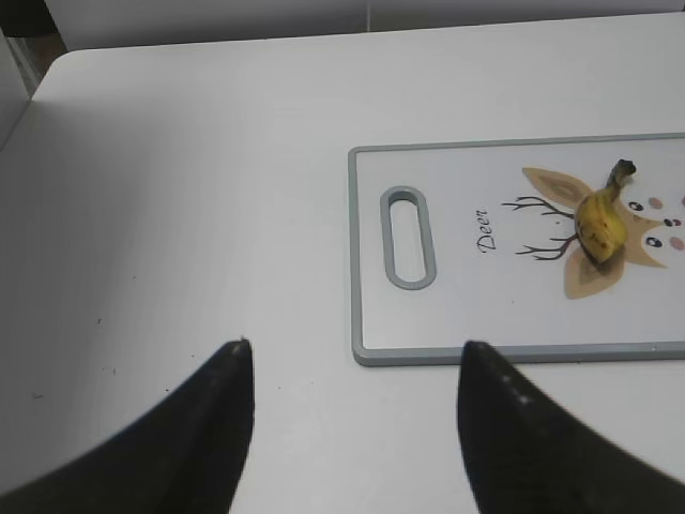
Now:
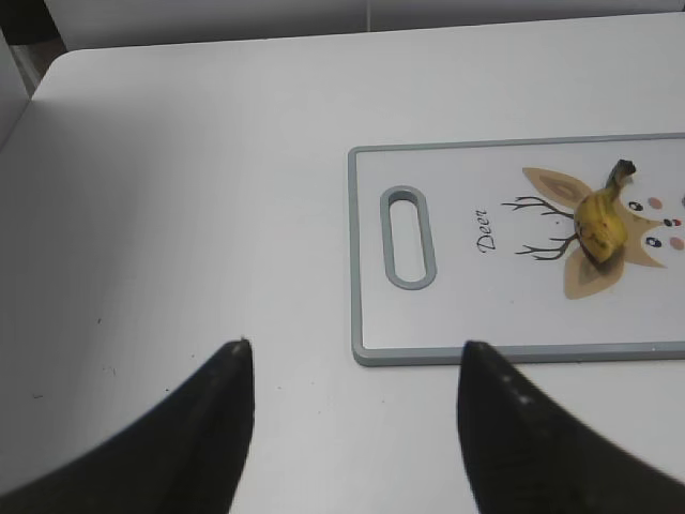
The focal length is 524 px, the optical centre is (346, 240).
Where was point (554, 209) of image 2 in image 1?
[555, 209]
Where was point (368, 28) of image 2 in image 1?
[368, 28]
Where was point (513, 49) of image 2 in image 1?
[513, 49]
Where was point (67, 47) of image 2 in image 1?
[68, 47]
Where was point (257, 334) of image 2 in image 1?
[257, 334]
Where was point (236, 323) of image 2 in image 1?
[235, 323]
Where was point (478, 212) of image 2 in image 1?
[479, 212]
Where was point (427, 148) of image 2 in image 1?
[427, 148]
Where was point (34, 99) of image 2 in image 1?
[34, 99]
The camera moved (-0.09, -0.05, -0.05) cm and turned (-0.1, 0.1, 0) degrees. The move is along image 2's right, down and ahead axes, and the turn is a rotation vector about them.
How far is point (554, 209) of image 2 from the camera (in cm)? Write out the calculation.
Same point in image 1: (555, 209)
Lens distortion: small
With the camera's turn undone = (555, 209) rotated by (0.1, -0.1, 0) degrees = (554, 208)
Shift in y = 208 - 209 = -1 px, too small to triangulate
Estimated depth ≈ 45.2 cm
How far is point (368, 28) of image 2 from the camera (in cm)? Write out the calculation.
Same point in image 1: (368, 28)
Lens distortion: small
With the camera's turn undone = (368, 28) rotated by (0.1, -0.1, 0) degrees = (367, 27)
Shift in x = 367 - 368 = -1 px, too small to triangulate
Estimated depth ≈ 68.8 cm
